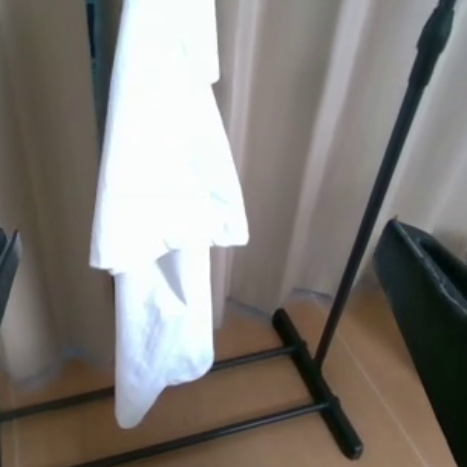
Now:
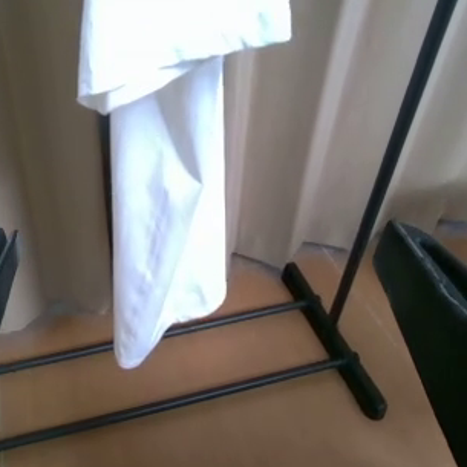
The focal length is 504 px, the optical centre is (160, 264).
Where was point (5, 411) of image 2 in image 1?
[22, 453]
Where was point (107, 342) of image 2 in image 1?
[113, 387]
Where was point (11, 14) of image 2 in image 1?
[30, 123]
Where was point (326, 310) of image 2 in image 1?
[312, 355]
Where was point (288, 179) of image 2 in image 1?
[275, 241]
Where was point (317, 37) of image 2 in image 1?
[297, 129]
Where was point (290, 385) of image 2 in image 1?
[277, 427]
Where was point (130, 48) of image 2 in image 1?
[136, 248]
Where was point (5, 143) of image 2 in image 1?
[23, 224]
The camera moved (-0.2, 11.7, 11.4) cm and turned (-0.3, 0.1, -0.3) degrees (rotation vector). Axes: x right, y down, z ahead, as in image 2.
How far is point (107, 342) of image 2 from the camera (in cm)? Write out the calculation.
Match in image 1: (113, 387)
Lens distortion: small
Corrected for the turn = (113, 387) rotated by (0.3, -0.1, 0.3) degrees = (112, 384)
Disparity in y = 384 − 342 = 42 px
Pixels from centre = 384 − 264 = 120 px
Depth = (focal length × move down − pixels from centre × move ahead) / disparity = (504 × 11.7 − 120 × 11.4) / 42 = (5896.8 − 1368) / 42 = 4528.8 / 42 = 107.8 cm
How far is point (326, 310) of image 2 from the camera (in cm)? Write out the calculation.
Match in image 1: (312, 355)
Lens distortion: small
Corrected for the turn = (312, 355) rotated by (0.3, -0.1, 0.3) degrees = (310, 353)
Disparity in y = 353 − 310 = 43 px
Pixels from centre = 353 − 264 = 89 px
Depth = (focal length × move down − pixels from centre × move ahead) / disparity = (504 × 11.7 − 89 × 11.4) / 43 = (5896.8 − 1014.6) / 43 = 4882.2 / 43 = 113.5 cm
